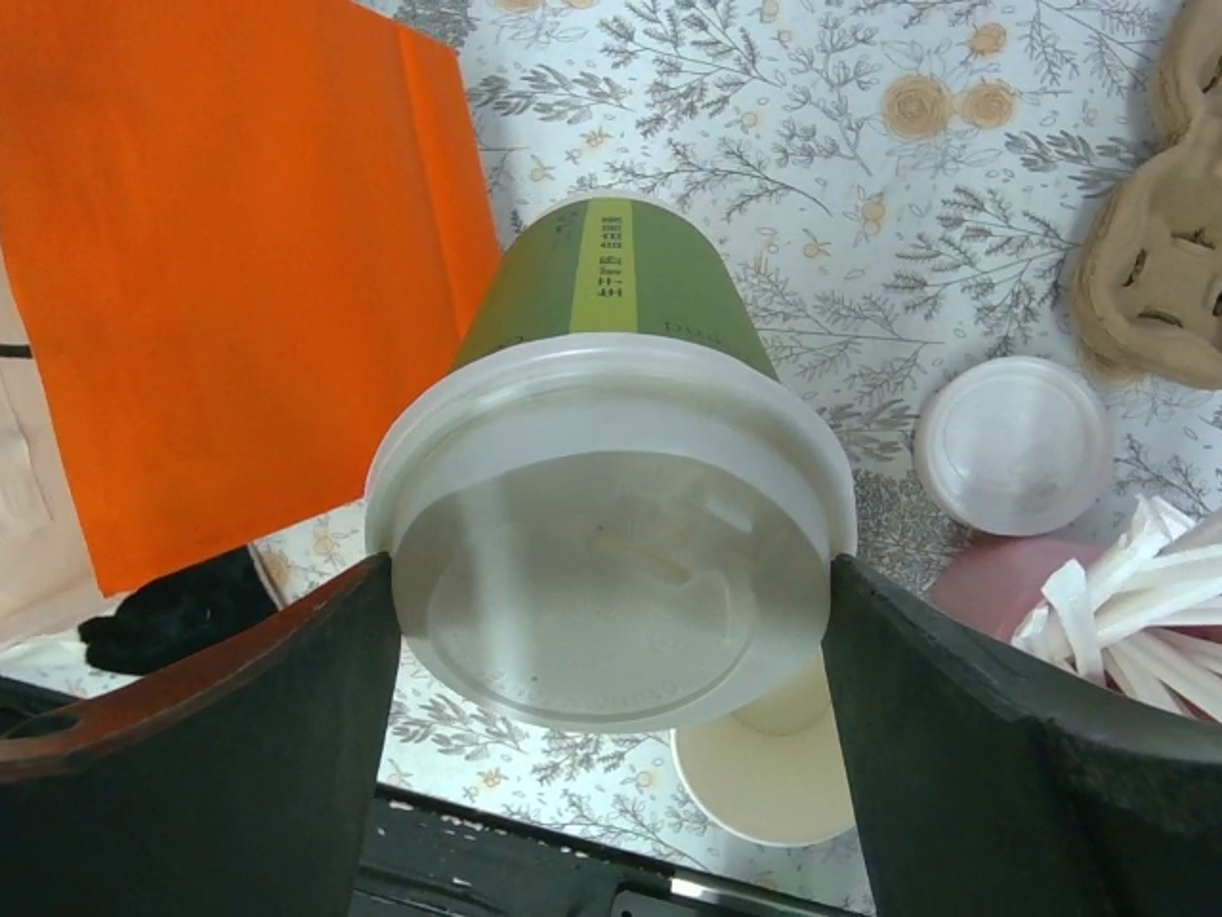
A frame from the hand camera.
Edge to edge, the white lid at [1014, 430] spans 9.7cm.
